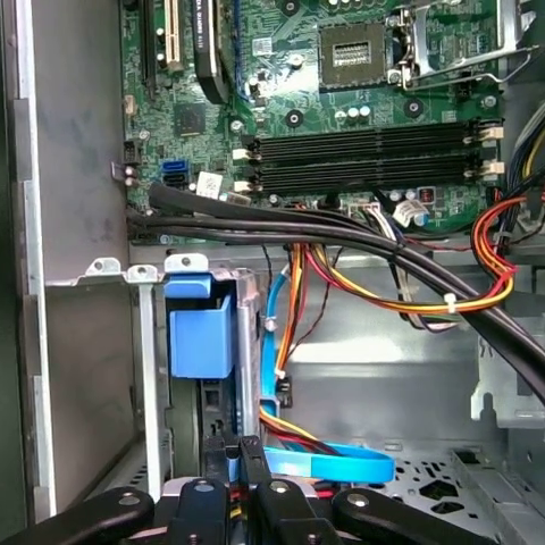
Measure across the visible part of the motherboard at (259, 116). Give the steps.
Physical size ≈ 24.4 cm
Endpoints: (125, 116), (500, 116)
Apparent size = 500 − 125 = 375 px
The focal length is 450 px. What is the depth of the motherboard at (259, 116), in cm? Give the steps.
Distance from the camera = focal length × physical size ÷ apparent size = 450 × 24.4 ÷ 375 = 29.3 cm
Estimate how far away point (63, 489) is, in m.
0.215
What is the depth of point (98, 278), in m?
0.186
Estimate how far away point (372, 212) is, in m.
0.262
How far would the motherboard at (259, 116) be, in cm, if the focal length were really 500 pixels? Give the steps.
Distance from the camera = focal length × physical size ÷ apparent size = 500 × 24.4 ÷ 375 = 32.5 cm
